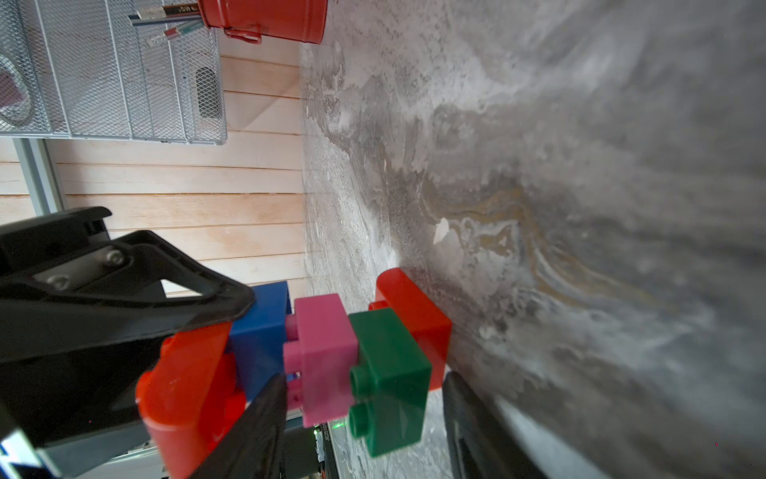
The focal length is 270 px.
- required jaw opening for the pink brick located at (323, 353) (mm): 22
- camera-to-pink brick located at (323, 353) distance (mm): 81
